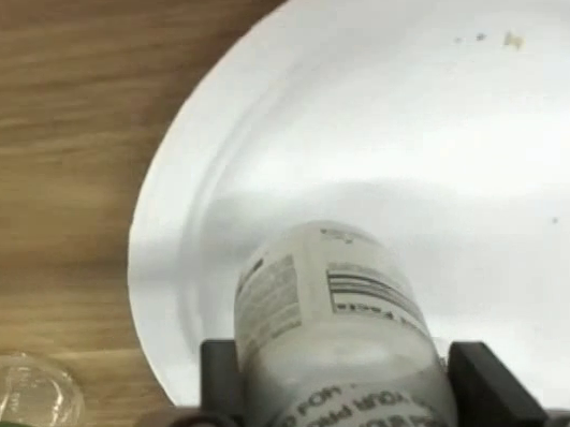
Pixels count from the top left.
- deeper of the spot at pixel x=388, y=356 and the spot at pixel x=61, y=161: the spot at pixel x=61, y=161
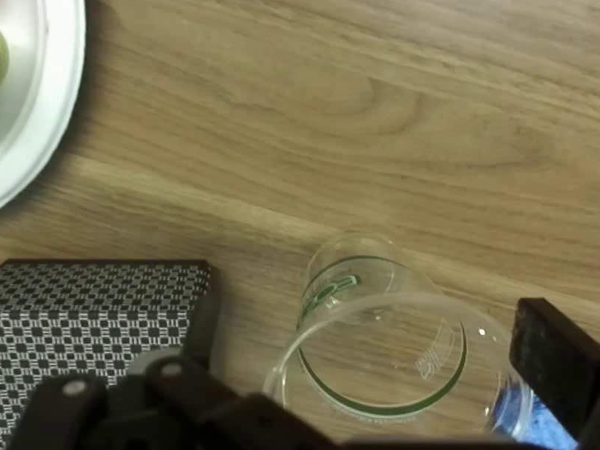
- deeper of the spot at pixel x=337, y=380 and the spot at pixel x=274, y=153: the spot at pixel x=337, y=380
